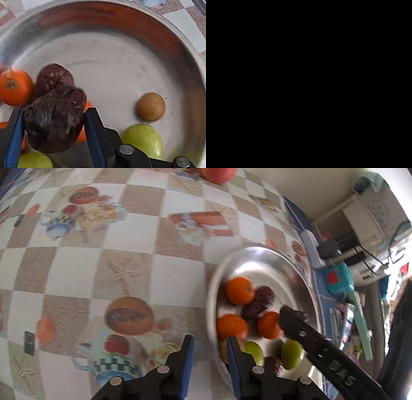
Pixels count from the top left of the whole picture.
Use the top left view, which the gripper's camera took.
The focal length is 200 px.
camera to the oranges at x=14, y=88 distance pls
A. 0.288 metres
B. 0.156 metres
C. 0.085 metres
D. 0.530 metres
B
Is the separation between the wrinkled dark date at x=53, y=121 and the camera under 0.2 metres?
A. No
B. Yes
B
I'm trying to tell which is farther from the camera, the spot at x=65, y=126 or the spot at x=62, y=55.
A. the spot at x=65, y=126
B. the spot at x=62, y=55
B
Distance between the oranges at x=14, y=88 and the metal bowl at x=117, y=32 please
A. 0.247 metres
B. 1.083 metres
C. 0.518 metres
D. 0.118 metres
D
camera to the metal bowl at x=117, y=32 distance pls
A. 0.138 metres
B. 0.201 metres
B
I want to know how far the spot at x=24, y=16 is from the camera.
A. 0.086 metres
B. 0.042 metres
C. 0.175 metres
C
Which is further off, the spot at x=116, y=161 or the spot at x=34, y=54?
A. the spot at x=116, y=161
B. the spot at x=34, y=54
B
